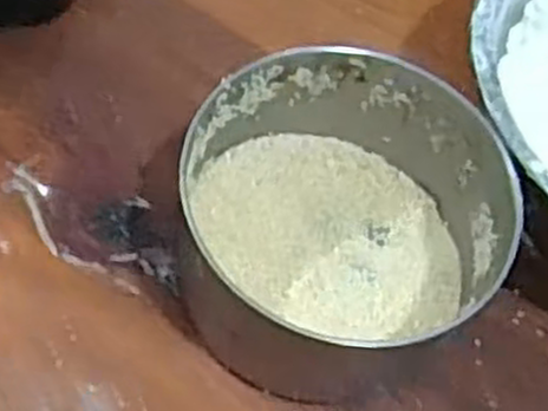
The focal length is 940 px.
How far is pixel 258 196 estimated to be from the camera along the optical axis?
452 millimetres

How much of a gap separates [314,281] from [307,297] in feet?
0.038

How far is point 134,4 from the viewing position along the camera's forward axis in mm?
520

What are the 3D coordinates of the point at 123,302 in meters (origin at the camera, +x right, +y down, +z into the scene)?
(-0.069, 0.044, 0.426)

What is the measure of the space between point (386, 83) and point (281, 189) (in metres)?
0.072

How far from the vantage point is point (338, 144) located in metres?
0.475

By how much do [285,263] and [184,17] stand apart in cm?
16.7

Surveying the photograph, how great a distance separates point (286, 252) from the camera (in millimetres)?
446

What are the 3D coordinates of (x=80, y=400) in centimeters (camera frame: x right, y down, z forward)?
(-8.3, 8.4, 40.3)

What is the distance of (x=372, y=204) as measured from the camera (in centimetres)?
47.1

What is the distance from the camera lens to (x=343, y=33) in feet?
1.748

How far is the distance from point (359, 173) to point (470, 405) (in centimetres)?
12.1

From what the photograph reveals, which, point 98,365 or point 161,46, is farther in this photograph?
point 161,46

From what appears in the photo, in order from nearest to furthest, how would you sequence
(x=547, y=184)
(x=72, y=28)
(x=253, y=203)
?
(x=547, y=184)
(x=253, y=203)
(x=72, y=28)

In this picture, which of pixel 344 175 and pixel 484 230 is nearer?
pixel 484 230

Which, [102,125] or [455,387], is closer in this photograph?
[455,387]

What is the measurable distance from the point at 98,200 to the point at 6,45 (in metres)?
0.109

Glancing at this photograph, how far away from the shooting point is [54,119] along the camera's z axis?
473 mm

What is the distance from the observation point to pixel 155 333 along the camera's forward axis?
42.0 cm

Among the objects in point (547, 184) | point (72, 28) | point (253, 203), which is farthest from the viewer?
point (72, 28)

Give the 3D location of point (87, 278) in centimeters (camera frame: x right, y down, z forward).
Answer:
(-8.6, 3.3, 42.9)

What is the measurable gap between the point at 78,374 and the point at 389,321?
0.140 m

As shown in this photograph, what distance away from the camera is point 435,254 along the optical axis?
0.456m
